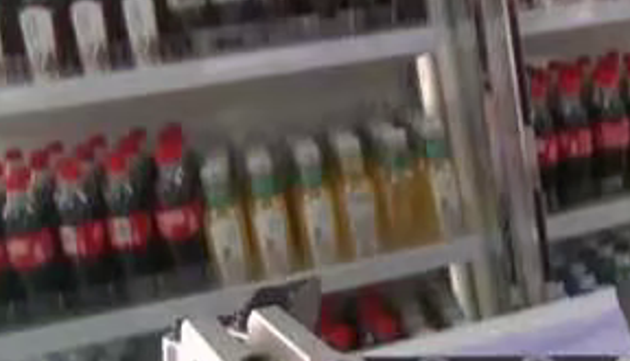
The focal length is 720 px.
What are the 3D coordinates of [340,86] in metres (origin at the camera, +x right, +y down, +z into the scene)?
(0.032, -0.111, 0.852)

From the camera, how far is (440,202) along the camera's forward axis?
70.0 cm

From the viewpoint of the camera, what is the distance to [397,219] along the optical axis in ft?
2.349

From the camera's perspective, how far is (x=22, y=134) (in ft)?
2.769

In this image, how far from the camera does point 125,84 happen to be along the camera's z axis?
2.223 feet

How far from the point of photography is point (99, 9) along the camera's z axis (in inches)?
27.59

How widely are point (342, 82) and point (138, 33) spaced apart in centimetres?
24.9

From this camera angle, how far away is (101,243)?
715mm

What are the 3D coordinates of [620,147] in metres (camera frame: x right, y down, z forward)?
(0.327, -0.034, 0.737)

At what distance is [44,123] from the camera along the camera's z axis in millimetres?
841

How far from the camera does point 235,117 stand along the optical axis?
84.8 centimetres

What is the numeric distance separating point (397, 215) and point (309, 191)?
0.293 feet

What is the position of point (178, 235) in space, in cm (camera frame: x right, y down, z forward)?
(-12.5, 5.0, 71.4)

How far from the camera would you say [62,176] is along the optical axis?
71.0 cm
